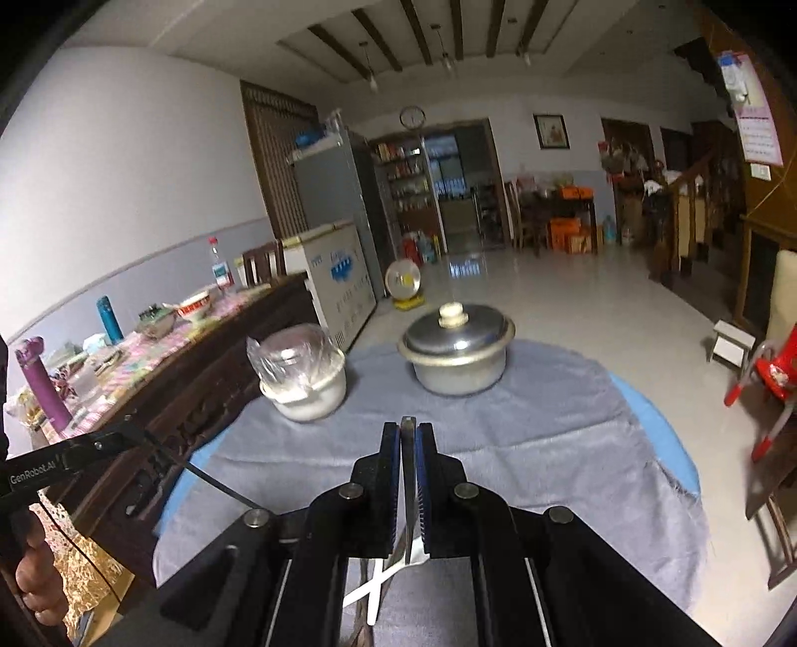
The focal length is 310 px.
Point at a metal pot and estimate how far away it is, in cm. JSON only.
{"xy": [455, 347], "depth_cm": 49.4}
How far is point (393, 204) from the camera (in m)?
3.902
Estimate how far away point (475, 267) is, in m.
3.490
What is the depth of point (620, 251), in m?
3.222
